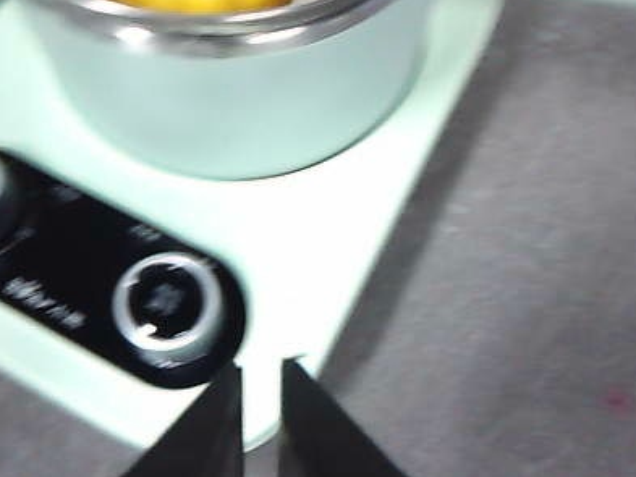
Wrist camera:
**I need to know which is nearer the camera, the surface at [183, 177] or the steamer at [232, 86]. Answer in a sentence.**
Pretty sure it's the steamer at [232, 86].

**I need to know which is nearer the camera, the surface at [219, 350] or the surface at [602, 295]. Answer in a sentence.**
Pretty sure it's the surface at [219, 350].

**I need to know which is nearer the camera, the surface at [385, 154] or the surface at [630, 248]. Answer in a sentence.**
Pretty sure it's the surface at [385, 154].

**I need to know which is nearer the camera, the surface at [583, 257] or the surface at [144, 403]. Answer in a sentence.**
Pretty sure it's the surface at [144, 403].

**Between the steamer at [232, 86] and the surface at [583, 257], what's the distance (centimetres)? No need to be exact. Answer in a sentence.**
I get 19cm.

